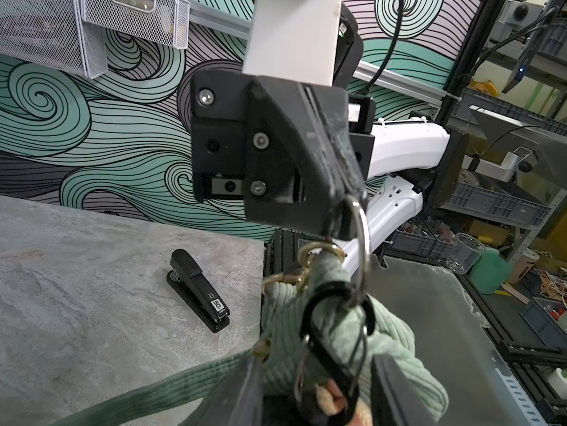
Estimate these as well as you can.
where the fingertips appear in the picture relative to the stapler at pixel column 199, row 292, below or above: below
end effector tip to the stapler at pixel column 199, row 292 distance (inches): 17
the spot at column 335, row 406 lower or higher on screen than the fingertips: lower
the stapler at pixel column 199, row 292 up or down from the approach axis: down
